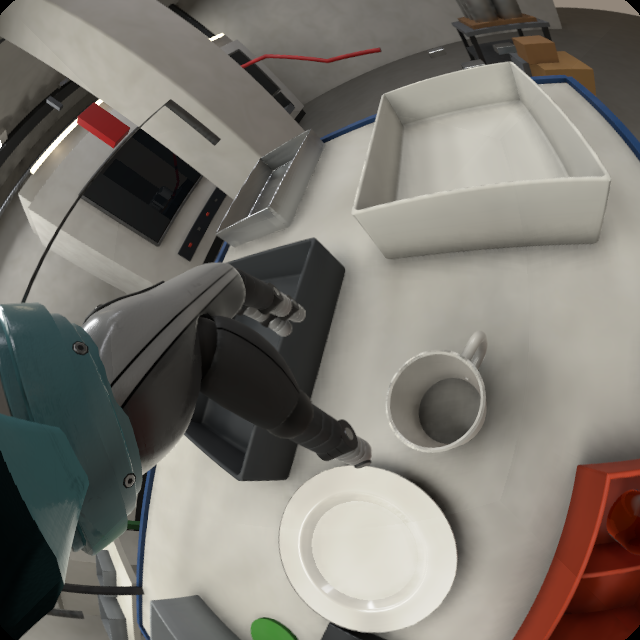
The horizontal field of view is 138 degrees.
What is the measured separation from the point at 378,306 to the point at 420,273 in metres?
0.078

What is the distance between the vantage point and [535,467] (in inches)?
6.91

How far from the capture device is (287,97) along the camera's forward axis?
383.9 cm

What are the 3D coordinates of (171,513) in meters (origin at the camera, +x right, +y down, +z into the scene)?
(-0.375, 0.489, 0.474)

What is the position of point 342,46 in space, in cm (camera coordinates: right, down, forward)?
(45.1, -548.6, 331.0)

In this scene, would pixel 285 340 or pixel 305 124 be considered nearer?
pixel 285 340

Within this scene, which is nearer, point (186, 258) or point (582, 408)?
point (582, 408)

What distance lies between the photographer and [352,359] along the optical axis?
1.211 feet

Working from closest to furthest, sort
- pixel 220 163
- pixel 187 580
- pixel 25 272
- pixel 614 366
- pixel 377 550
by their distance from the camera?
1. pixel 614 366
2. pixel 377 550
3. pixel 187 580
4. pixel 220 163
5. pixel 25 272

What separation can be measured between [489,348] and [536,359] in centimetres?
5.9

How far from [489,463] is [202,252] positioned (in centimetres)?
350.9

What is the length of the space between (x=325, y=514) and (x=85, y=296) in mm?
5441

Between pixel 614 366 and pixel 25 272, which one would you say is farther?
pixel 25 272

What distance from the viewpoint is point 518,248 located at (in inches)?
10.80

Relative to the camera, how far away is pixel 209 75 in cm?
116.6

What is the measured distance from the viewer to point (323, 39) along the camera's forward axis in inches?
126.33

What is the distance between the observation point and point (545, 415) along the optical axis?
0.191 meters

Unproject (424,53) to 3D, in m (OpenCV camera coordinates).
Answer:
(1.927, -4.914, 2.863)

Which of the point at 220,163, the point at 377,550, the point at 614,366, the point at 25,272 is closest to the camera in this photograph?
the point at 614,366

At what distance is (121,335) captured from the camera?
0.052 metres

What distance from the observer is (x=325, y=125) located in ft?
10.742

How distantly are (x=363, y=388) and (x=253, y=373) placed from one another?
27.7cm

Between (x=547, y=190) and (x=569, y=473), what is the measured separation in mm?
287
